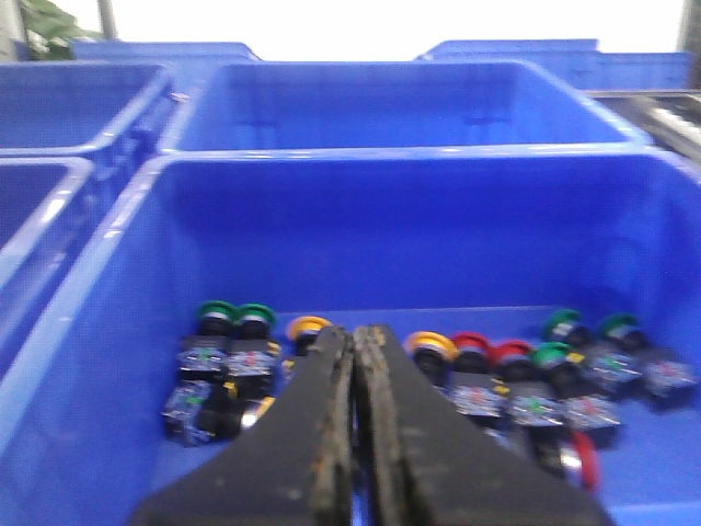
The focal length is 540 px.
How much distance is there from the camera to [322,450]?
72 mm

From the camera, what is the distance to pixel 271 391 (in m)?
0.414

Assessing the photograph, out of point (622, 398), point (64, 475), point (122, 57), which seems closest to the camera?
point (64, 475)

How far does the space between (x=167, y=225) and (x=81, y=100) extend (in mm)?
376

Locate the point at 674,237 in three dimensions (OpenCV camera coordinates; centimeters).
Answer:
(25.9, -0.1, 43.5)

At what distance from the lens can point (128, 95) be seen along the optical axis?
0.687 metres

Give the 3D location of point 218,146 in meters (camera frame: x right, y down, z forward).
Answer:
(-0.154, -0.107, 0.622)

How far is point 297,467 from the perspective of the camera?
0.066 metres

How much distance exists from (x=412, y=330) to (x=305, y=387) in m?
0.415

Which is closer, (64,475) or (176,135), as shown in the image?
(64,475)

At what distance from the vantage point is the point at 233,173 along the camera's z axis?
43.0 cm

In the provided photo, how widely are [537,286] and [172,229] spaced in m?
0.334

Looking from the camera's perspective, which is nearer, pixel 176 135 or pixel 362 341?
pixel 362 341

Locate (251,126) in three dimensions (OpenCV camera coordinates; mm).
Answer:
(-138, -154, 741)

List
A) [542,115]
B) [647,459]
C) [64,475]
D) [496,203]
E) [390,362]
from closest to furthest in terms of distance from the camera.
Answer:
[390,362]
[64,475]
[647,459]
[496,203]
[542,115]

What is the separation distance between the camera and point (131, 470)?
32.2 cm

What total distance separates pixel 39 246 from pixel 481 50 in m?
1.397

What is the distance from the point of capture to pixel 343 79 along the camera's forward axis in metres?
0.724

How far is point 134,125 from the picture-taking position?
51.8cm

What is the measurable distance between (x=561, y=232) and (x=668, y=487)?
21.3 centimetres

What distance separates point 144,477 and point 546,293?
0.374 meters

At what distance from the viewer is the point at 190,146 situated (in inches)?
19.61
